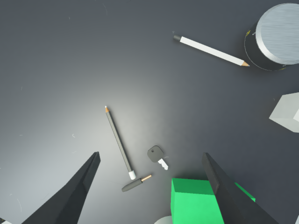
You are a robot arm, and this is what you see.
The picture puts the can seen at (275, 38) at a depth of 0.197 metres.
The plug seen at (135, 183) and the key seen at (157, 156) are 0.054 metres apart.
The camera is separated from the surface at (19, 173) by 0.249 metres.
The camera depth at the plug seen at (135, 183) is 0.229 metres.
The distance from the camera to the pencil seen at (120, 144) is 0.233 metres.
